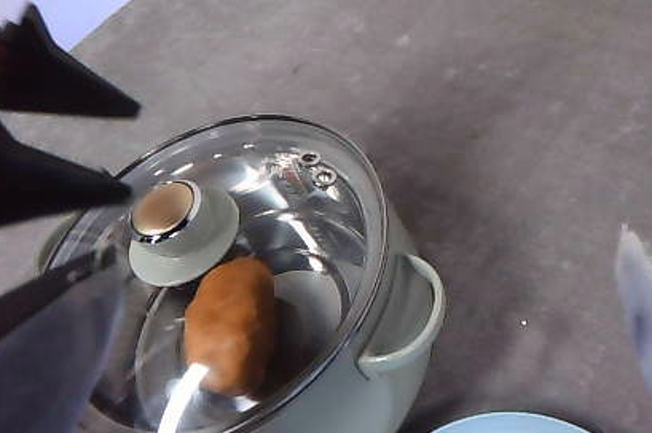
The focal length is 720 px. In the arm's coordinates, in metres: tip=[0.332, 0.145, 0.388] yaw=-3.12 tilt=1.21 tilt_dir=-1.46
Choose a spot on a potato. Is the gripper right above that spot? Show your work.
Potato: at (230, 323)
Going straight down, the gripper lands: below the picture
Error right in the picture ≈ -0.151 m
Error up in the picture ≈ 0.169 m
Picture right, in the arm's axes = (cos(yaw), sin(yaw)) = (cos(-3.12), sin(-3.12)) = (-1.000, -0.022)
Picture up, in the arm's axes = (-sin(yaw), cos(yaw)) = (0.022, -1.000)
Move = error right × picture right + error up × picture up = -0.151 × (-1.000, -0.022) + 0.169 × (0.022, -1.000) = (0.155, -0.166) m
Target = tip + move = (0.332, 0.145) + (0.155, -0.166) = (0.487, -0.021) m
Length of the move = √(0.155² + (-0.166)²) = 0.227 m
Lined up (within 0.02 m)? 0.227 ≥ 0.02, so no
